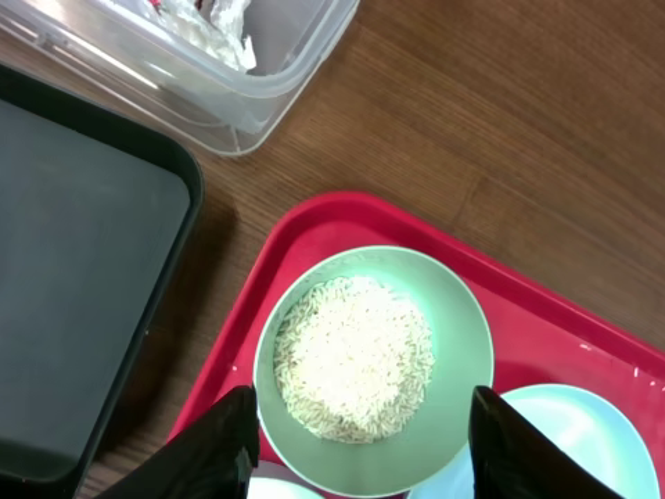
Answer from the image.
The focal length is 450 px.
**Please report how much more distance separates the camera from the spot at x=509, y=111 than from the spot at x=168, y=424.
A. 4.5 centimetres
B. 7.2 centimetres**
A. 4.5 centimetres

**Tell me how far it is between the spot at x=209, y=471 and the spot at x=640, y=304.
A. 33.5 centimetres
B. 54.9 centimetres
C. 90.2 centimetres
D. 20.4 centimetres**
A. 33.5 centimetres

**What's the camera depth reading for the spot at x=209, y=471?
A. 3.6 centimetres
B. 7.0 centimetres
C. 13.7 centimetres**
B. 7.0 centimetres

